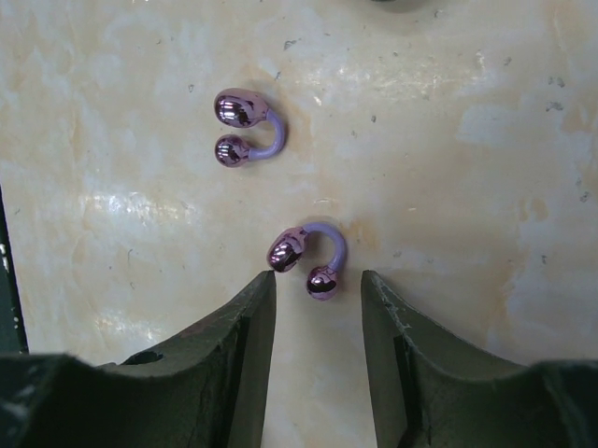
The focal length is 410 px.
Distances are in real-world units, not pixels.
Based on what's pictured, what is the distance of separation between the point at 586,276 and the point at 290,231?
3.93 inches

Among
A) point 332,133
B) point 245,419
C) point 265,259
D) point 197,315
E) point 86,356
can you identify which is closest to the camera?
point 245,419

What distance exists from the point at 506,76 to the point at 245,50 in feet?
0.298

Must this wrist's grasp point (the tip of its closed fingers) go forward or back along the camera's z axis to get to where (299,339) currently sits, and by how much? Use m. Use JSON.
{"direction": "forward", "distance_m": 0.022}

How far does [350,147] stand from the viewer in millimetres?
141

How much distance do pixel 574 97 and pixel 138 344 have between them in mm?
218

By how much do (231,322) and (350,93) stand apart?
0.086 meters

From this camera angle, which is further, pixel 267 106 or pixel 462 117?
pixel 267 106

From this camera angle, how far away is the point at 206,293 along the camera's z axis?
7.37 inches

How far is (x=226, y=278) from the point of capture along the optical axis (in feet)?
0.590

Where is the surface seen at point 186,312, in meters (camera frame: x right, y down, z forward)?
(-0.053, 0.042, 0.195)

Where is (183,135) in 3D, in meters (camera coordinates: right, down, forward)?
(-0.048, -0.037, 0.172)

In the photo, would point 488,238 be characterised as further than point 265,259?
No

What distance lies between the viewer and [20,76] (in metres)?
0.207

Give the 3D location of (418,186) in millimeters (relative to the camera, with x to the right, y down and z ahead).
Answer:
(40, -13, 134)

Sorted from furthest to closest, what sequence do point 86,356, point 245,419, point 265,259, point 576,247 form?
point 86,356, point 265,259, point 576,247, point 245,419

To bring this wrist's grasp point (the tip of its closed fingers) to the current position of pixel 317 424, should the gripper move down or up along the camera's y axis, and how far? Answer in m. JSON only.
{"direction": "down", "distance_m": 0.067}

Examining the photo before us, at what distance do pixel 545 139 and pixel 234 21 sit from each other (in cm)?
11.4

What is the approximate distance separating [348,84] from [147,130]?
0.306 feet

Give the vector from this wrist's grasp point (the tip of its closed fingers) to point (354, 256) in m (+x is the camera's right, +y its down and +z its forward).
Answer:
(0.014, -0.009, 0.002)

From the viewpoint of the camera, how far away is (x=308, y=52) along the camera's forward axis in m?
0.140

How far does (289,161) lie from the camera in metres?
0.153

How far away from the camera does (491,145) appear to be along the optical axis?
12.1 centimetres

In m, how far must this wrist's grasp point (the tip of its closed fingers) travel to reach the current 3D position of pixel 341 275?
0.011

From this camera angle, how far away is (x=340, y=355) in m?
0.163

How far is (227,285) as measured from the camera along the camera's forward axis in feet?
0.593

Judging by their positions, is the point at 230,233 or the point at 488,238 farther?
the point at 230,233
